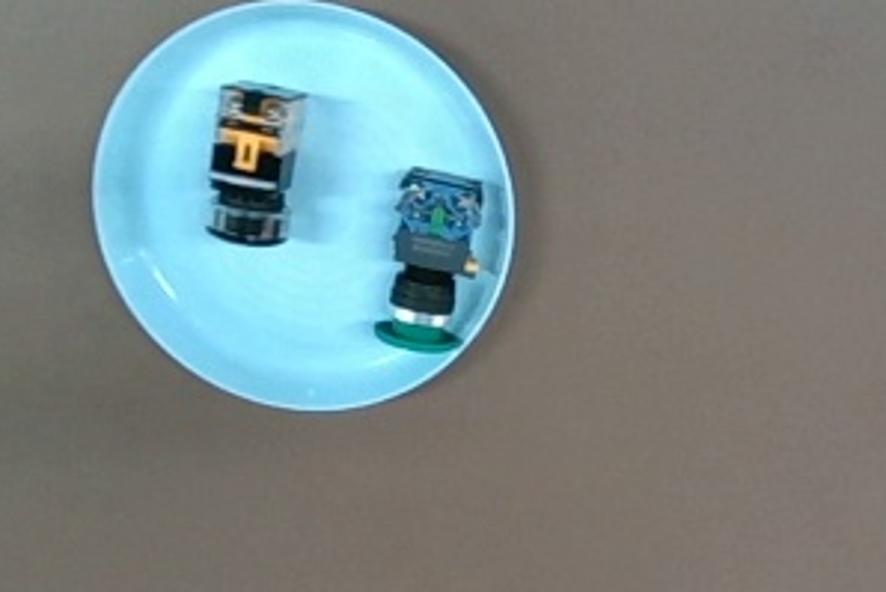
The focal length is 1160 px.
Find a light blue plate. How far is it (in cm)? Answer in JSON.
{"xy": [275, 325], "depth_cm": 54.5}
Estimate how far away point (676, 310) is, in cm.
55.0
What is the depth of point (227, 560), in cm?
58.3
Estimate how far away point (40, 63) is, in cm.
50.6
